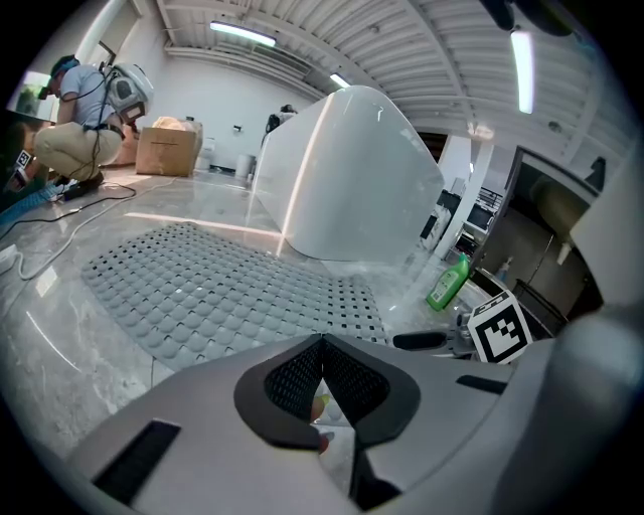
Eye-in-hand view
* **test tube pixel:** not visible
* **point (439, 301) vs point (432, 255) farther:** point (432, 255)
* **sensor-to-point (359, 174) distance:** 16.2 in
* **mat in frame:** yes
